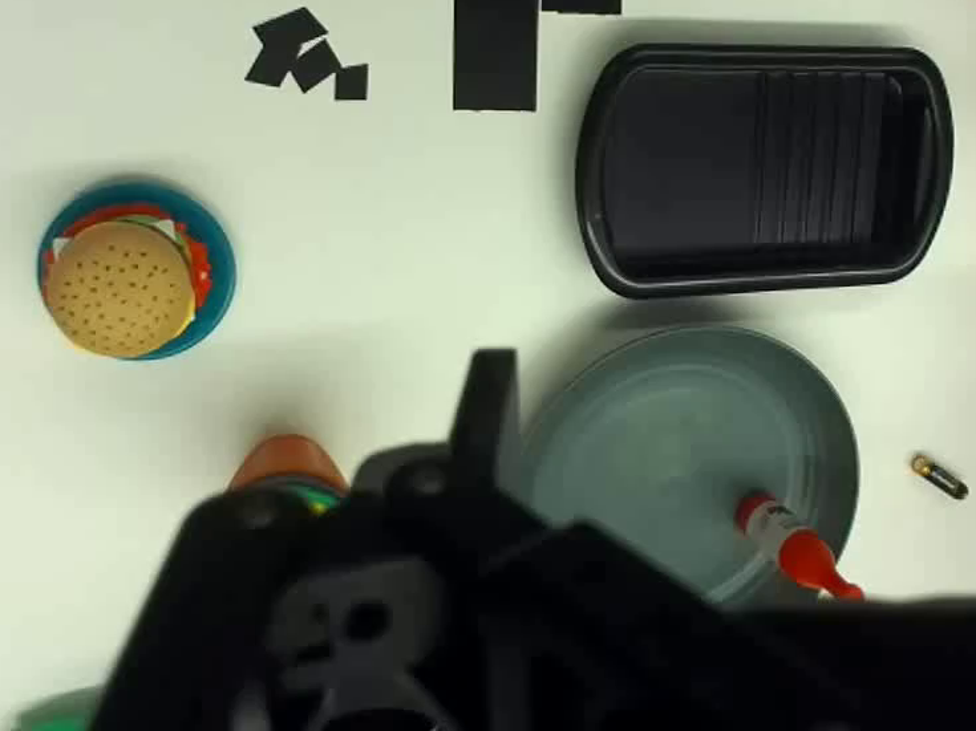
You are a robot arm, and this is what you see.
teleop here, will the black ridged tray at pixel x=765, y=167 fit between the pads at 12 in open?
Yep
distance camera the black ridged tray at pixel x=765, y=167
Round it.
Approx. 0.62 m
